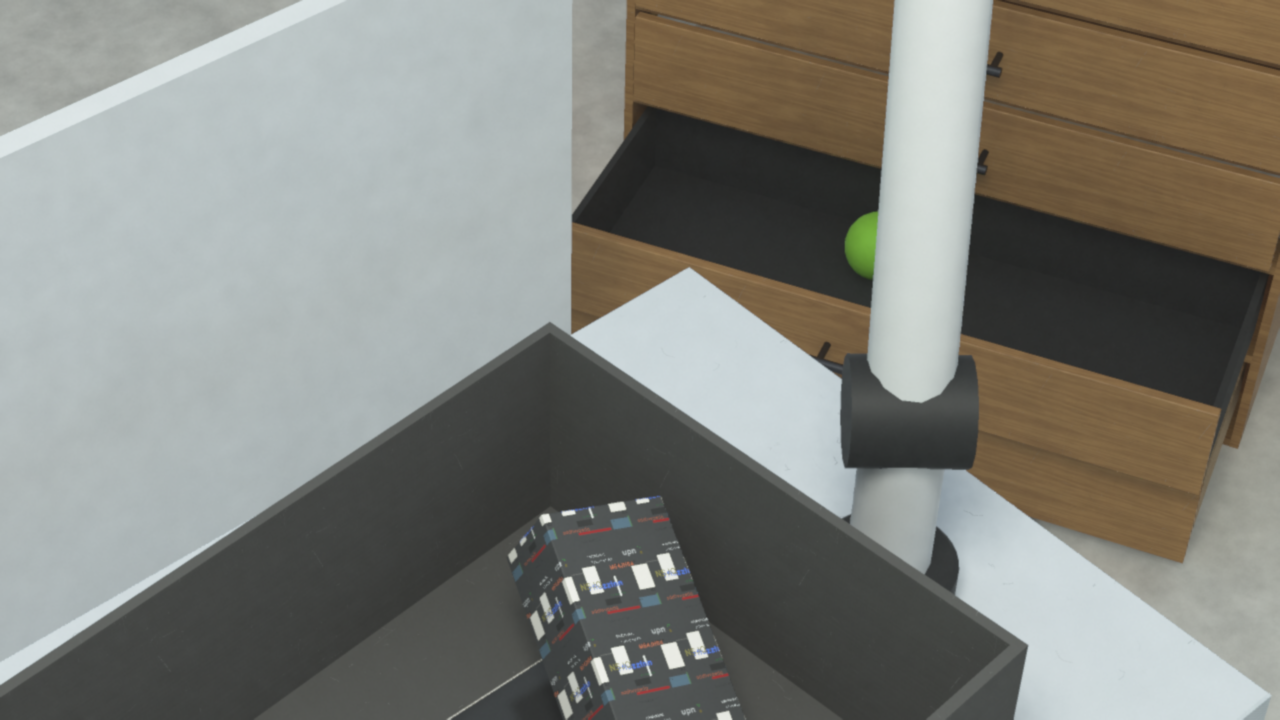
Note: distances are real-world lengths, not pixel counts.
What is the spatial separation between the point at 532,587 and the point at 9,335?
0.42 metres

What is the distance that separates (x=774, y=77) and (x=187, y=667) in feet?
4.33

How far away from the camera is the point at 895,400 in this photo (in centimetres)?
153.9

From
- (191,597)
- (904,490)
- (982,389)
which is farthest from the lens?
(982,389)

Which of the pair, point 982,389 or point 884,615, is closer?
point 884,615

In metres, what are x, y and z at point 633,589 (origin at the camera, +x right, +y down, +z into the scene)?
(-0.004, 0.145, 1.541)

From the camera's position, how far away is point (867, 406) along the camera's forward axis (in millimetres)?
1538

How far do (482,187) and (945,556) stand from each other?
0.52 meters

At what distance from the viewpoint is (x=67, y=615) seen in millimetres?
1895

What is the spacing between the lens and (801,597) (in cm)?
156.7

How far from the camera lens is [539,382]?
1.65 m

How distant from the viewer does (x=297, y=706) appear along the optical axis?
160.2 centimetres

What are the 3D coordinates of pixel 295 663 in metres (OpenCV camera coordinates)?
(-0.225, 0.198, 1.597)

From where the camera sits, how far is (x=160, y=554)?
6.340 ft

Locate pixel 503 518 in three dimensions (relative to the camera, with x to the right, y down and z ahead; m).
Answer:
(-0.095, 0.110, 1.700)

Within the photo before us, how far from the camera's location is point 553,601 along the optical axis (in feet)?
5.06

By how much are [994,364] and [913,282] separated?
1.02 metres

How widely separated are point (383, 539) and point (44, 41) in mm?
1861

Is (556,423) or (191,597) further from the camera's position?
(556,423)

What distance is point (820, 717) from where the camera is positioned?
160.5 cm

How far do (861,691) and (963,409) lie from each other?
7.67 inches

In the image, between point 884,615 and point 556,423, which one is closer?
point 884,615

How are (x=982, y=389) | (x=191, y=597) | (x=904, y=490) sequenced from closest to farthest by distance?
(x=191, y=597) < (x=904, y=490) < (x=982, y=389)
